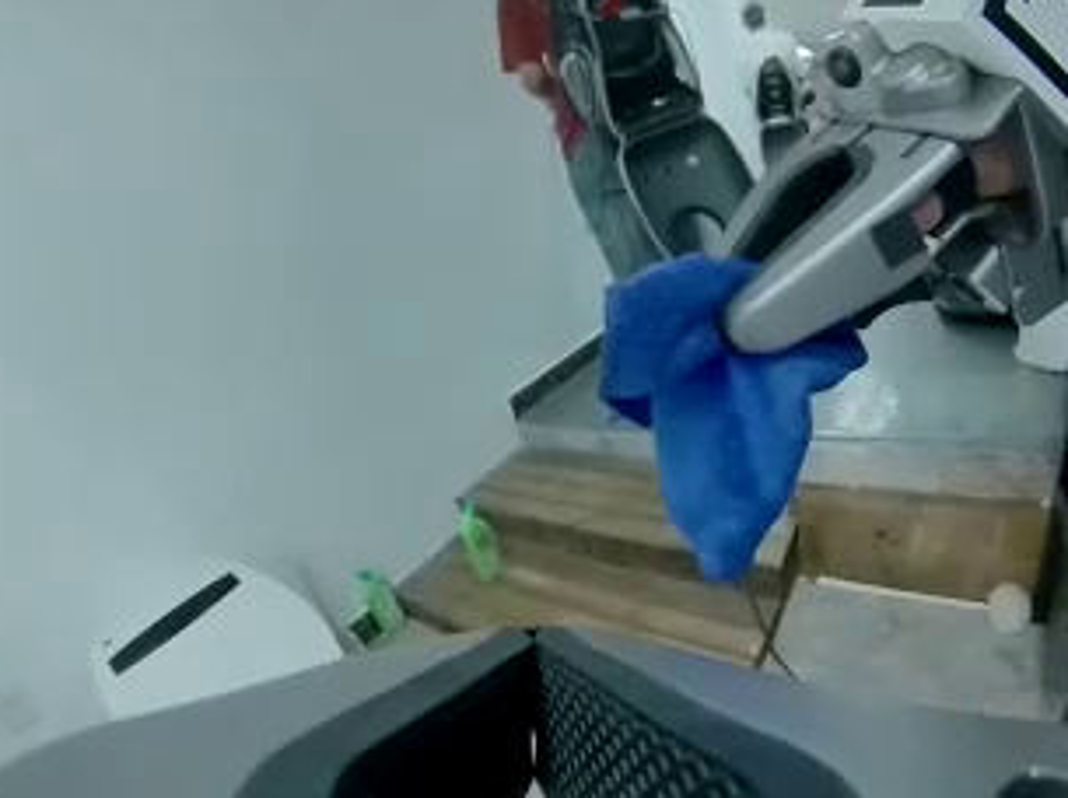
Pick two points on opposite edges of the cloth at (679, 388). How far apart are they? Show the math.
Real size: about 9.2 cm
Opposite edges: (603, 343), (804, 464)
Apparent size = sqrt((804 - 603)^2 + (464 - 343)^2) = 235 px
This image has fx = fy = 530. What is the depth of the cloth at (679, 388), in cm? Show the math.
Distance from the camera = focal length * real size / apparent size = 530 * 9.2 / 235 = 20.7 cm
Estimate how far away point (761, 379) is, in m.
0.194
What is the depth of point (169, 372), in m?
1.093
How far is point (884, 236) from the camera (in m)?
0.158
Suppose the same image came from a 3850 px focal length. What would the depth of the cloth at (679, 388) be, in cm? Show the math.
Distance from the camera = focal length * real size / apparent size = 3850 * 9.2 / 235 = 150.7 cm
